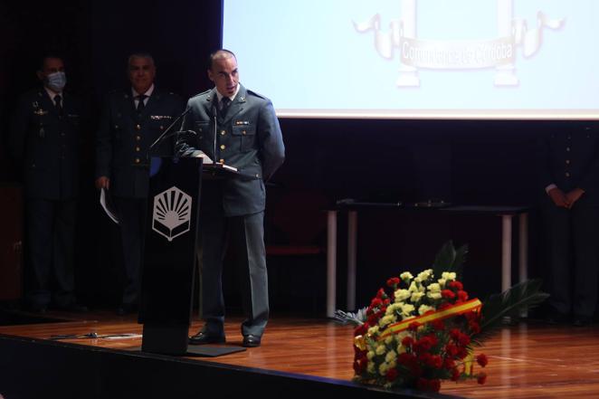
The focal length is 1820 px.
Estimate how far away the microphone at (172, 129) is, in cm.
883.6
